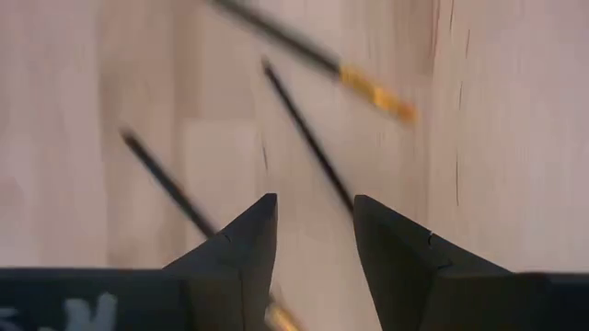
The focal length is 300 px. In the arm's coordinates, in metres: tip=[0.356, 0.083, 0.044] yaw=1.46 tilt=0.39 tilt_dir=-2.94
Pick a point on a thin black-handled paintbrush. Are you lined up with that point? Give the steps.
Thin black-handled paintbrush: at (342, 72)
Spot straight below the gripper: (323, 202)
Gap right in the picture: about 0.009 m
Gap up in the picture: about 0.069 m
Picture right, in the arm's axes = (cos(yaw), sin(yaw)) = (cos(1.46), sin(1.46)) = (0.111, 0.994)
Picture up, in the arm's axes = (-sin(yaw), cos(yaw)) = (-0.994, 0.111)
Move = gap right * picture right + gap up * picture up = 0.009 * (0.111, 0.994) + 0.069 * (-0.994, 0.111) = (-0.068, 0.017) m
Target = tip + move = (0.356, 0.083) + (-0.068, 0.017) = (0.288, 0.100) m
Distance to move = sqrt((-0.068)^2 + 0.017^2) = 0.070 m
Lined up (within 0.02 m)? 0.070 >= 0.02, so no
